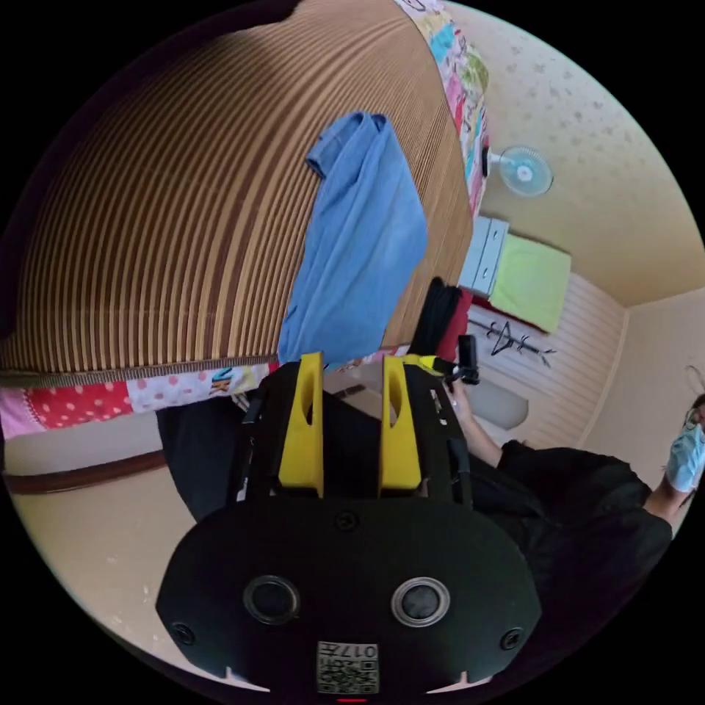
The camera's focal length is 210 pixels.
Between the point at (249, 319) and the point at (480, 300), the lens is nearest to the point at (249, 319).
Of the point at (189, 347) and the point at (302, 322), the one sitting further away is the point at (302, 322).
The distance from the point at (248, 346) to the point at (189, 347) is 6.4 cm.
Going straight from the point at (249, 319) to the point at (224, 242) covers 7.9 cm.
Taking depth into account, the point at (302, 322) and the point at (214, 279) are 11.1 cm apart.
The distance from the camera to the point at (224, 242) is 13.7 cm.
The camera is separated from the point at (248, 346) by 20.1 cm.
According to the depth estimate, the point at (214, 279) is 14.5 cm from the camera.
